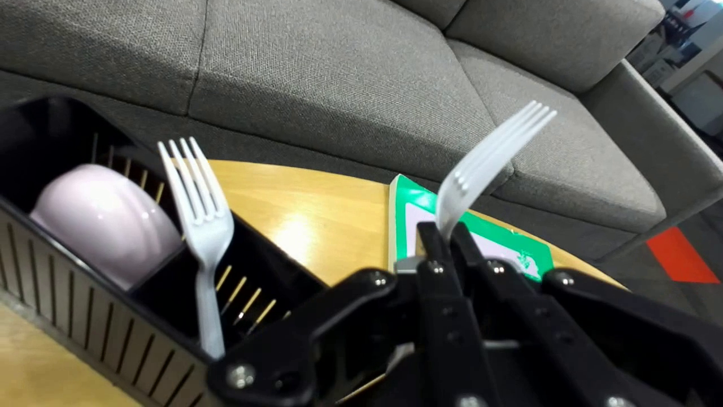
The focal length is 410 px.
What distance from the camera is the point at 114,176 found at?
0.200 meters

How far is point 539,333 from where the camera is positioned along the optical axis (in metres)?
0.091

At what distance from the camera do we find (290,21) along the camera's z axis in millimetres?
773

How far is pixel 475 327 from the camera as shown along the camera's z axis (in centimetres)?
9.4

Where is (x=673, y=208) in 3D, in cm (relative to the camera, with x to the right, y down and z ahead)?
(91.0, 1.1, 122.2)

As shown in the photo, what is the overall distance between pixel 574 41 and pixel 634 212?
0.562 meters

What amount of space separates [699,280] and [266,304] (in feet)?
8.676

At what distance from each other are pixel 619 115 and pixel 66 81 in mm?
1506

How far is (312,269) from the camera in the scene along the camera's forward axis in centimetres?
33.7

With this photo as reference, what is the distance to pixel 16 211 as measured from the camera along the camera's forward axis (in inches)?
6.04

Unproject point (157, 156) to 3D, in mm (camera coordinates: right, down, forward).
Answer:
(-99, -24, 199)

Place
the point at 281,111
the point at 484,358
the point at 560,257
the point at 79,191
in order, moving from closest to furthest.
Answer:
the point at 484,358, the point at 79,191, the point at 560,257, the point at 281,111

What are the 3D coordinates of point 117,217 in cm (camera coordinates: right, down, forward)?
(-11.4, 0.6, 19.1)

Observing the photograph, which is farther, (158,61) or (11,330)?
(158,61)

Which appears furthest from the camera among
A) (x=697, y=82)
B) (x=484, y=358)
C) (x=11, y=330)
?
(x=697, y=82)

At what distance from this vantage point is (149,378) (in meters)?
0.190

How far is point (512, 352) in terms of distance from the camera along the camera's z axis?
94mm

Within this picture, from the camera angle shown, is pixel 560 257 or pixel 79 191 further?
pixel 560 257

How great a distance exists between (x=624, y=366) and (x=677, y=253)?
2683 millimetres

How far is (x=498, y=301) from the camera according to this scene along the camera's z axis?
0.111 metres

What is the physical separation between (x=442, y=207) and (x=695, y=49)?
250.82 inches

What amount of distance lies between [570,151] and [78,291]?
1.163m
